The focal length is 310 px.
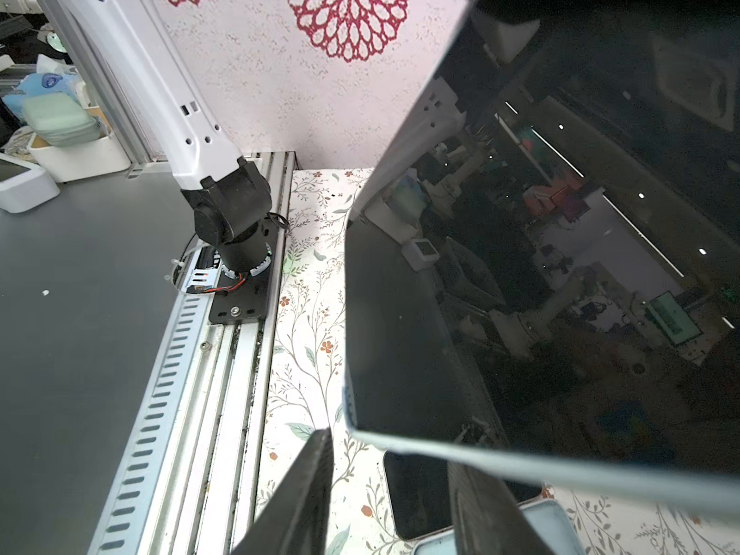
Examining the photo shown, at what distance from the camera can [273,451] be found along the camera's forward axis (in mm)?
330

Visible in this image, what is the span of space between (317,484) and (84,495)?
374 millimetres

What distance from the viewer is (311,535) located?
7.6 cm

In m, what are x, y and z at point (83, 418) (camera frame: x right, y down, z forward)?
(-0.301, 0.140, 0.356)

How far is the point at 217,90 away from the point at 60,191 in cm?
32.8

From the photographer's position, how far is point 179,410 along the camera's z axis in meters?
0.356

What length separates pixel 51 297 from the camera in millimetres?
455

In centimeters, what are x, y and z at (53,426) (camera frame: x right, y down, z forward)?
(-32.8, 14.5, 35.3)

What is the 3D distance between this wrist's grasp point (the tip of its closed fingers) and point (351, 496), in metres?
0.254

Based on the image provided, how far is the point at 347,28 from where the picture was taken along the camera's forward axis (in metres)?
0.542

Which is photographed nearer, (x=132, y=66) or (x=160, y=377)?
(x=132, y=66)

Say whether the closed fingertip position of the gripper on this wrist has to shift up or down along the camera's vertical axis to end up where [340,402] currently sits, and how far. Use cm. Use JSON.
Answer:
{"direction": "down", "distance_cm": 8.3}

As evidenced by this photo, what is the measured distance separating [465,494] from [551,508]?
30.7 cm

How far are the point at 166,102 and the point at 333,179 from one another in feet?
1.115

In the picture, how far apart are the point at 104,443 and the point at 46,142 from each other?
1.783 ft

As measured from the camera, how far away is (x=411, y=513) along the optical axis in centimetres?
28.9

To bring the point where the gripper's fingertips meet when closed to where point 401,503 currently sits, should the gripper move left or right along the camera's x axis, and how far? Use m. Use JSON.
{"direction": "right", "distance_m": 0.024}

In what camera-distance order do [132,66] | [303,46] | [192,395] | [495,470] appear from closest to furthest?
[495,470], [132,66], [192,395], [303,46]

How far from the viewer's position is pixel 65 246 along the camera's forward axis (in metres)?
0.516

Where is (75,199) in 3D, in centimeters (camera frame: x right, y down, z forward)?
(-51.9, -13.0, 58.7)

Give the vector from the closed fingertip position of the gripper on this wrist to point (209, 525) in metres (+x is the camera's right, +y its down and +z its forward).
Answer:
(-0.149, 0.160, 0.200)

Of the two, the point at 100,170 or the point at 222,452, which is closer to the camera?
the point at 222,452

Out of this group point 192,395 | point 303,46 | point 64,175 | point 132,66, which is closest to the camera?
point 132,66

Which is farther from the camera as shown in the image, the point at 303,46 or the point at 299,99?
the point at 299,99

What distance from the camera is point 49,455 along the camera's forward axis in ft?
1.101

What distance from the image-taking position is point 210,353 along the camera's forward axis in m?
0.399

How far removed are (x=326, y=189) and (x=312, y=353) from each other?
32.5 centimetres
